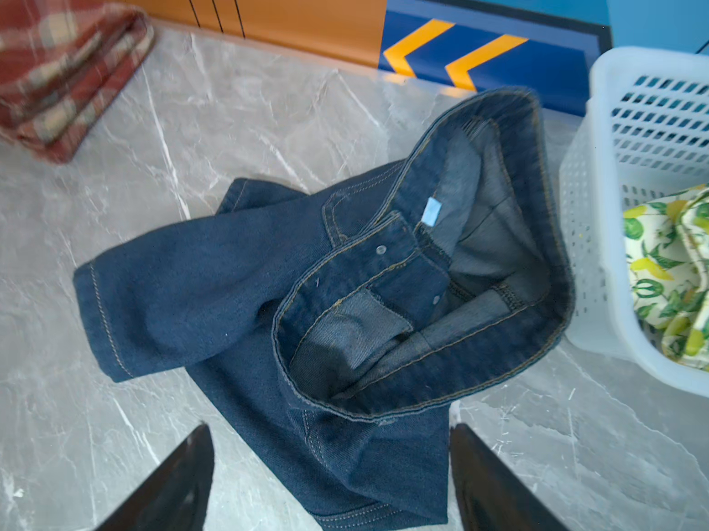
1. If a marble started at the basket at (684, 112) and rolled straight toward the left edge of the photo, would it cross the photo's centre line? Return JSON.
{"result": "yes"}
2. If the basket at (684, 112) swapped spots with whatever lies at the centre of the frame, would the centre item head right or left? Return JSON.
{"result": "right"}
